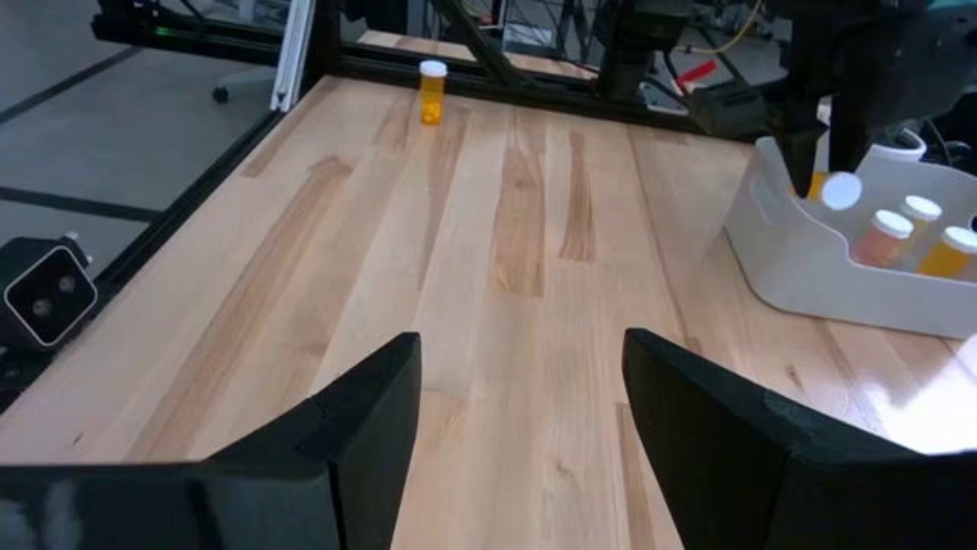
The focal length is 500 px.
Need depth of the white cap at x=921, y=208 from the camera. about 395 mm
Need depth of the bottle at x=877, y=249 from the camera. about 387 mm
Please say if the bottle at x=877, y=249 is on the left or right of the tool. right
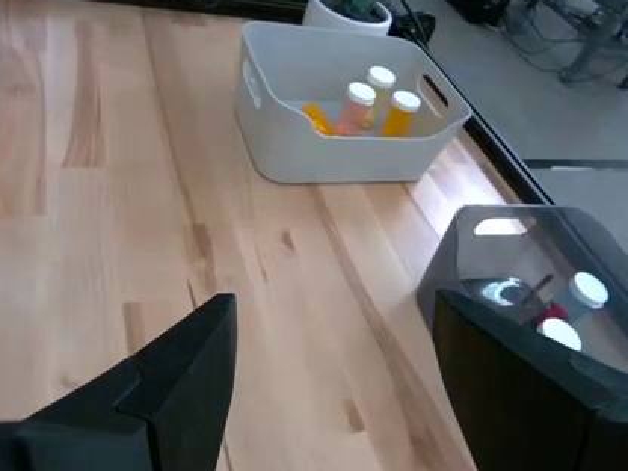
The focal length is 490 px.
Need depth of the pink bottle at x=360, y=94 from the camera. about 449 mm
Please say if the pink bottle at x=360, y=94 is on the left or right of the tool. right
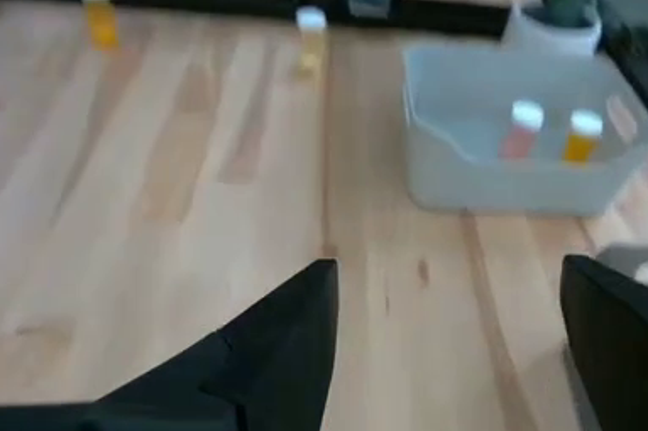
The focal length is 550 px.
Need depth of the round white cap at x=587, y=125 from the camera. about 449 mm
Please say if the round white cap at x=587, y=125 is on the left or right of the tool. right
